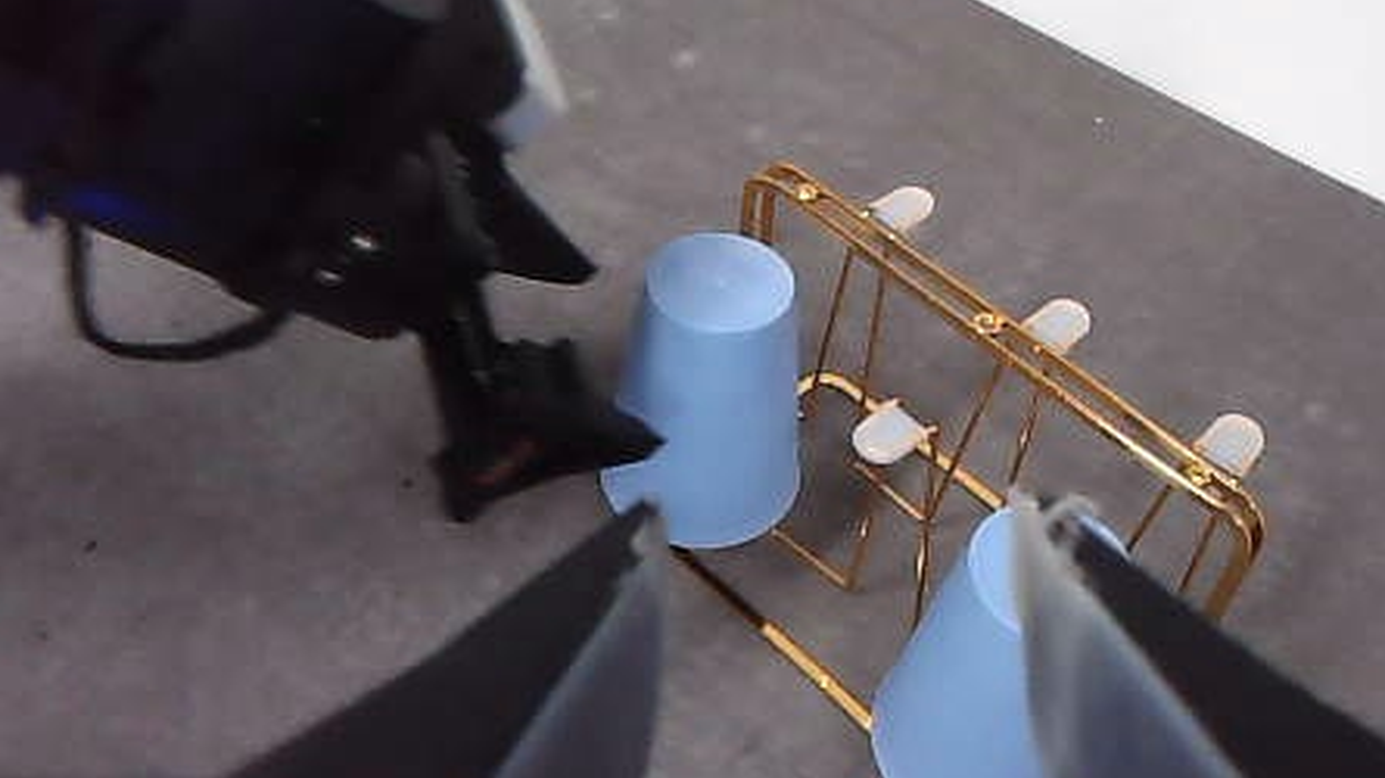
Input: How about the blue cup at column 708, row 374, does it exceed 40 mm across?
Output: yes
